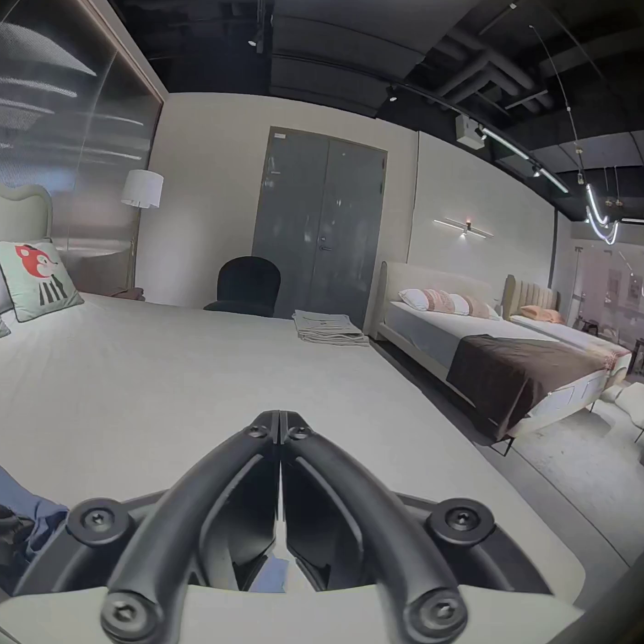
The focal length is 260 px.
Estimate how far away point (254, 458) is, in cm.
7.6
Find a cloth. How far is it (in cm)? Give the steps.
Position in the image: (315, 327)
Edges: (295, 325), (361, 332)
Size in pixels = sqrt((361 - 295)^2 + (332 - 325)^2) = 66 px
Physical size ≈ 29.5 cm
Depth = focal length * physical size / size in pixels = 260 * 29.5 / 66 = 116.2 cm
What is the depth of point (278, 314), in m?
2.962
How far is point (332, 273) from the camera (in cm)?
294.0
